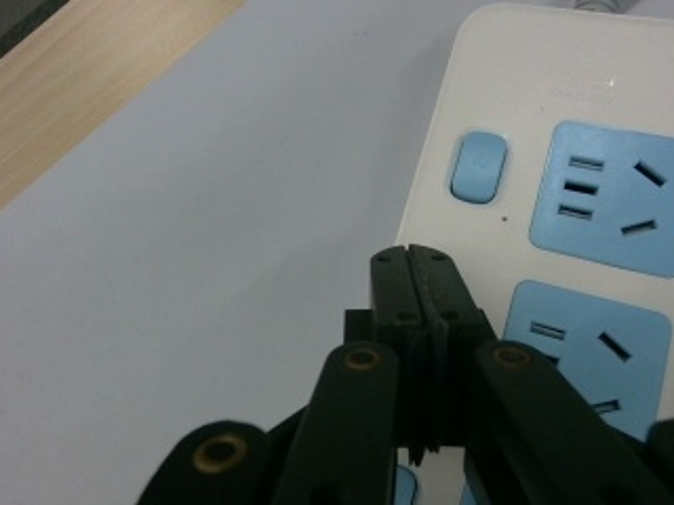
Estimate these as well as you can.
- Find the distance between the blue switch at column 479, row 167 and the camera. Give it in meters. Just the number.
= 0.114
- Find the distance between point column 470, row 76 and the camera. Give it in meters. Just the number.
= 0.122
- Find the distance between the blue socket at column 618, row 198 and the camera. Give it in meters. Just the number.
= 0.104
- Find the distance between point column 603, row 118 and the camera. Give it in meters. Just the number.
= 0.110
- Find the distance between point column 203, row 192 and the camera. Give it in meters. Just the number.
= 0.173
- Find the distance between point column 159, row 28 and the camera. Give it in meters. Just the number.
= 0.229
